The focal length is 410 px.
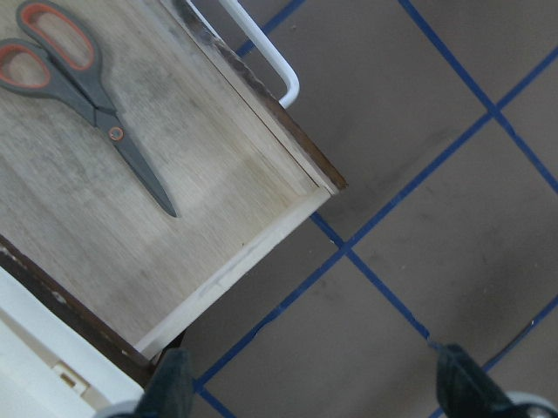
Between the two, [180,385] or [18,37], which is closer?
[180,385]

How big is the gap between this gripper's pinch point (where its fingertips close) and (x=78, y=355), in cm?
16.4

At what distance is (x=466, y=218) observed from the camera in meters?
0.482

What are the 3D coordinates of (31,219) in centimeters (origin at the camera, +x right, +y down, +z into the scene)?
(-19.4, 0.7, 31.6)

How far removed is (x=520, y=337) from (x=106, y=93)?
21.10 inches

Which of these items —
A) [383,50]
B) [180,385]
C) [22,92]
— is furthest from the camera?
[383,50]

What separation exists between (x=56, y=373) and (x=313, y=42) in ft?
1.283

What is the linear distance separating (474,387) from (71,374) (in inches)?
9.31

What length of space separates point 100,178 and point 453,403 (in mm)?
292

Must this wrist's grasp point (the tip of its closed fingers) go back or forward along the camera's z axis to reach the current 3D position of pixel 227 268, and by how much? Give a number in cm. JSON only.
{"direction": "forward", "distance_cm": 14.6}

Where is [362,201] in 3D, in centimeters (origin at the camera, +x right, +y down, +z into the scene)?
(9.5, -1.0, 47.0)

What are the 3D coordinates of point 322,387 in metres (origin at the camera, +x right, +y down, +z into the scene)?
(0.050, 0.213, 0.487)

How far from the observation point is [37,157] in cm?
31.6

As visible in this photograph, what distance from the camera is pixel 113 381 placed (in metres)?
0.249

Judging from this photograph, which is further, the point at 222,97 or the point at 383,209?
the point at 383,209

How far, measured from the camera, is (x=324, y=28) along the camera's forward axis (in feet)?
1.468

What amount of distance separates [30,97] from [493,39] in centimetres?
47.6

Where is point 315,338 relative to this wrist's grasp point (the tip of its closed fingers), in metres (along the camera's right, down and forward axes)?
(0.029, 0.094, 0.320)

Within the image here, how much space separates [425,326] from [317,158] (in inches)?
12.23

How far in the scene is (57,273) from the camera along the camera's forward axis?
320 millimetres

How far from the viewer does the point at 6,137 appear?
0.313 meters

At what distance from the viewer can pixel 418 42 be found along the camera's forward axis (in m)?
0.457

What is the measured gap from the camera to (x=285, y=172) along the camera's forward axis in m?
0.335

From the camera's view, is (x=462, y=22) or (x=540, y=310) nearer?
(x=462, y=22)

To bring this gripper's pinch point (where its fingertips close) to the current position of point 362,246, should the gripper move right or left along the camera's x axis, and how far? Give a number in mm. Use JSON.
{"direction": "right", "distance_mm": 84}

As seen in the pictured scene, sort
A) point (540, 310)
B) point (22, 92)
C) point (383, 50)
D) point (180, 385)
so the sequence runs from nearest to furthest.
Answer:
point (180, 385) → point (22, 92) → point (383, 50) → point (540, 310)

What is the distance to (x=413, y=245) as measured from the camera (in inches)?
18.88
